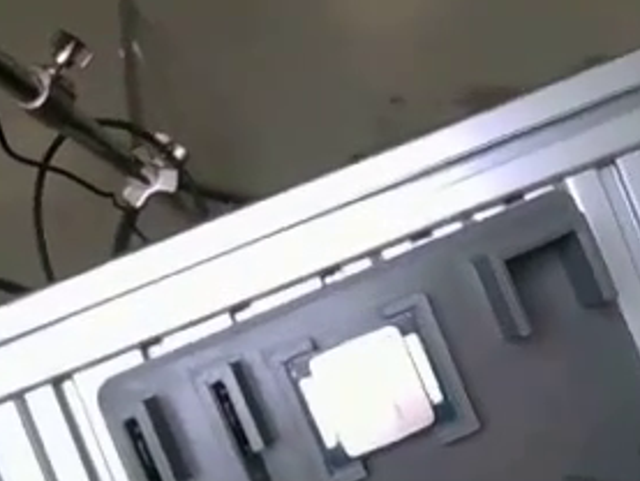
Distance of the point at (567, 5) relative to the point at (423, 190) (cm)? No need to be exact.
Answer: approx. 97 cm
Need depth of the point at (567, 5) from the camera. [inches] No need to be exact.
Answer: approx. 49 in
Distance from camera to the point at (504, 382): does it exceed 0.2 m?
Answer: yes
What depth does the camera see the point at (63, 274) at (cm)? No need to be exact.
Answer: approx. 120 cm
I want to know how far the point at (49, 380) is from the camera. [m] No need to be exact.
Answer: approx. 0.37 m
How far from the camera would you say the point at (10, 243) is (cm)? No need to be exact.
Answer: approx. 122 cm
